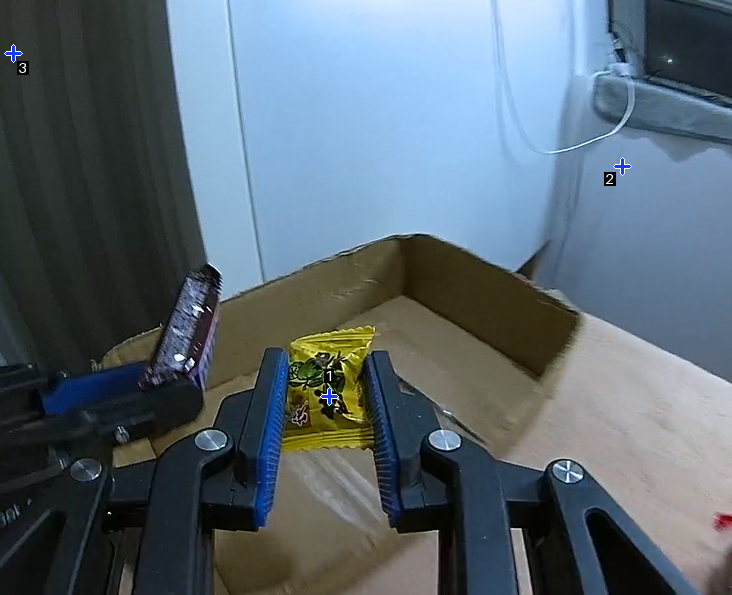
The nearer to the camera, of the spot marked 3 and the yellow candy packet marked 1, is the yellow candy packet marked 1.
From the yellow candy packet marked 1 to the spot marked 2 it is 696 millimetres.
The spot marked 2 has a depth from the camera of 581 millimetres.
